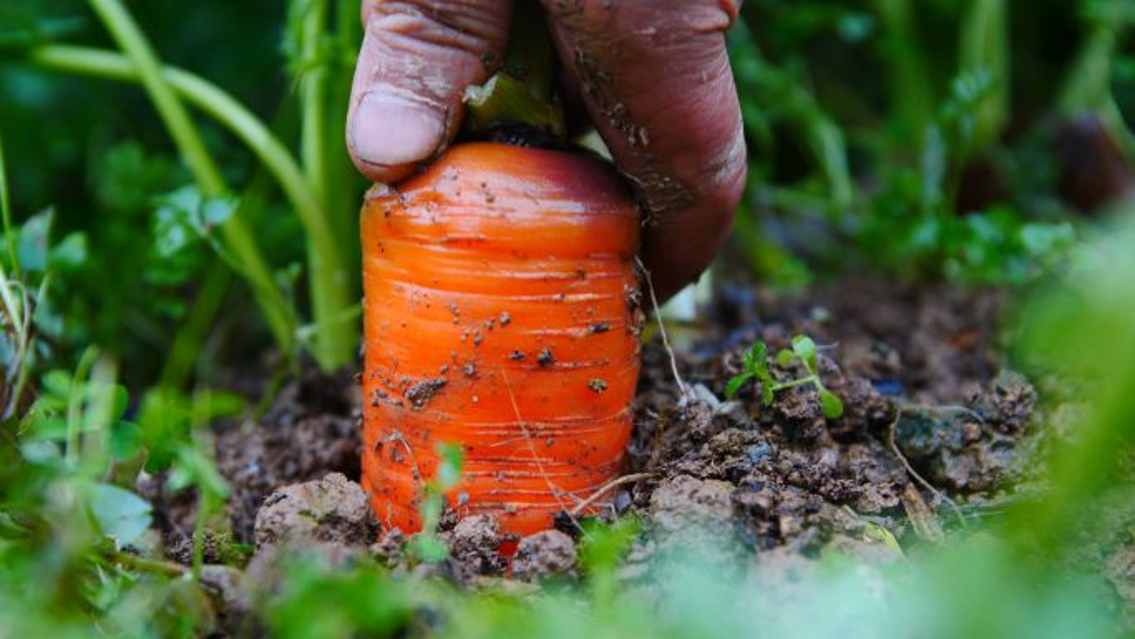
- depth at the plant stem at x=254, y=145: 334 mm
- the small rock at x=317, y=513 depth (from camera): 253 mm
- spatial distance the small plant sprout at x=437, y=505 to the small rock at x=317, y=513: 29 mm
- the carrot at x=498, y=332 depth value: 260 mm
